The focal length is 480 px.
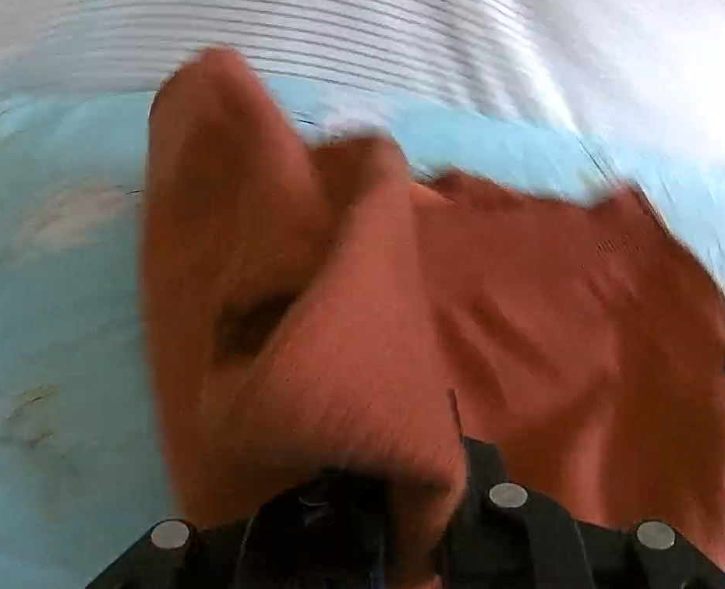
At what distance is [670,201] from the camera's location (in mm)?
371

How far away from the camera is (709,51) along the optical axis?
0.432m

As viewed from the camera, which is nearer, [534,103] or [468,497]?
[468,497]

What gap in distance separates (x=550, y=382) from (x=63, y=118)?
427 mm

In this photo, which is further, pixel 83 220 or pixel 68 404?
pixel 83 220

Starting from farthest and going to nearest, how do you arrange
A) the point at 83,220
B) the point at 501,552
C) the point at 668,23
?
the point at 668,23 > the point at 83,220 > the point at 501,552

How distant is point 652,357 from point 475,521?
20.9 centimetres

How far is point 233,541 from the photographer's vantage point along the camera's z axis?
0.077m

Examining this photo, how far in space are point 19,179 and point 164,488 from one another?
26.5 cm

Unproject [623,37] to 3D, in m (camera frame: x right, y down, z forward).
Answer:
(0.274, -0.278, 0.407)

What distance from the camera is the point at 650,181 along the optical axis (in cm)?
39.5

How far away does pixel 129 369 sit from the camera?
0.222m

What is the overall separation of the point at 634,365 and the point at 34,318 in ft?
1.088

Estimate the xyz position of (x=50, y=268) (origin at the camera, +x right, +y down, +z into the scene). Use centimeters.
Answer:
(-18.9, -1.4, 24.5)

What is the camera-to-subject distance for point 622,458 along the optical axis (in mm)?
201

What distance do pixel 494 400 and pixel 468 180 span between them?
0.159m

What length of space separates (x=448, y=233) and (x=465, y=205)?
2.9 centimetres

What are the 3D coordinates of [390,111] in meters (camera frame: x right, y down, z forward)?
(0.022, -0.162, 0.403)

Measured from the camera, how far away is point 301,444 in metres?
0.080

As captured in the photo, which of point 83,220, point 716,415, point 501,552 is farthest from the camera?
point 83,220

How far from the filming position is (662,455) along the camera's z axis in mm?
196

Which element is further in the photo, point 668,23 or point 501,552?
point 668,23

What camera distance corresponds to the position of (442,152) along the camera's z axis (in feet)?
1.247
